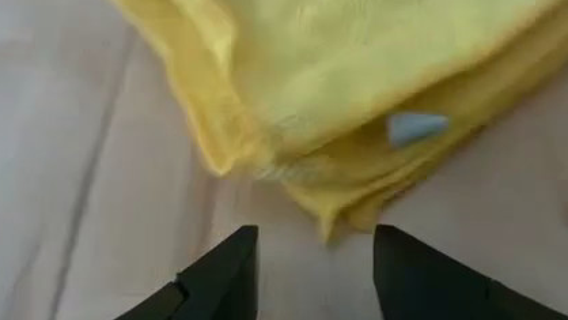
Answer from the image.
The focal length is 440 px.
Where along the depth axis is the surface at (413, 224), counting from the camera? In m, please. Around 0.113 meters
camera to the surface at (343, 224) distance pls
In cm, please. Around 11.7 centimeters
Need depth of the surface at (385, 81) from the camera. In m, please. Around 0.118 meters
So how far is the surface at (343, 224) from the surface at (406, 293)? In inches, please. Around 1.3 inches
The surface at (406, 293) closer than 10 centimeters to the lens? Yes
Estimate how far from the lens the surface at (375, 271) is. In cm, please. Around 10.2 centimeters
